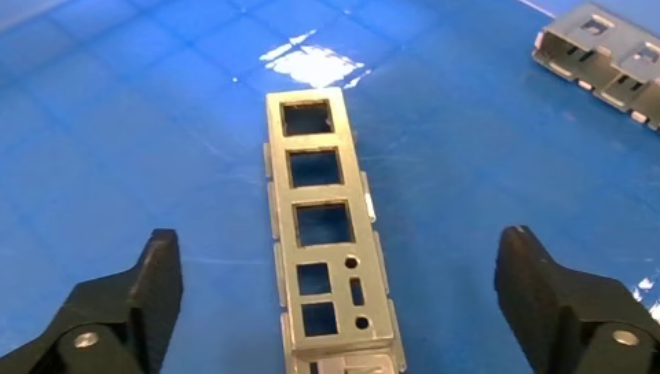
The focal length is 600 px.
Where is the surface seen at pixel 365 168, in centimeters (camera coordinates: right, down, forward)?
(1.2, -0.6, 20.9)

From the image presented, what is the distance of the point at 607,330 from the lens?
113mm

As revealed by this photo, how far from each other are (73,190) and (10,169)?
0.03 meters

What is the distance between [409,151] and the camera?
21.4cm

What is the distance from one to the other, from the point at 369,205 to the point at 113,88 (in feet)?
0.38

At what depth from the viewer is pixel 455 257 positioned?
188 mm

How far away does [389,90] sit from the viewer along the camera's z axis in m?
0.23

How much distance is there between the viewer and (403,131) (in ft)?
0.72

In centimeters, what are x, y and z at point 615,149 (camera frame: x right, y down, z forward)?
(10.1, -1.3, 21.7)

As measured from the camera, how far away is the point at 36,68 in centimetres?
23.4

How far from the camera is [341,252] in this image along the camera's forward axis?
0.17m

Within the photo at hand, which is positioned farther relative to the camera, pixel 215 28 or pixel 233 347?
pixel 215 28

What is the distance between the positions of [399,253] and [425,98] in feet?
0.23

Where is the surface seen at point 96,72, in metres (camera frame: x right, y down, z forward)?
(-0.092, -0.045, 0.234)

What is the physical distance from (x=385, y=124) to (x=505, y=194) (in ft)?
0.16

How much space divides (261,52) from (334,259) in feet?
0.36

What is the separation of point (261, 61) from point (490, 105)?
0.294 ft

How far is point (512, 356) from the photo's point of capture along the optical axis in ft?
0.56

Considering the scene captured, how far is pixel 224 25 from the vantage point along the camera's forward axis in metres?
0.25

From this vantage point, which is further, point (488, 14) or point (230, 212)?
point (488, 14)

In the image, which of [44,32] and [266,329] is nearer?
[266,329]
